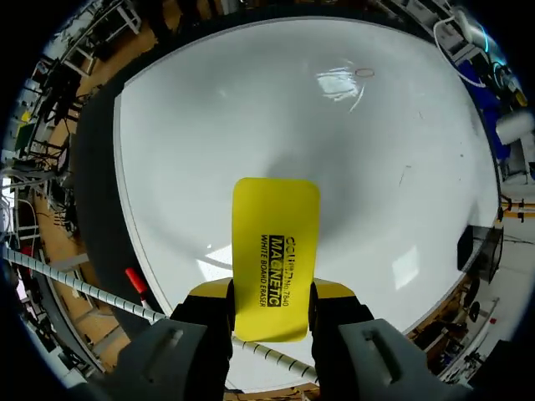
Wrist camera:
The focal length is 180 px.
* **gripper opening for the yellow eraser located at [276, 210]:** 1.7 inches
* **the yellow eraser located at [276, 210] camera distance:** 3.5 inches
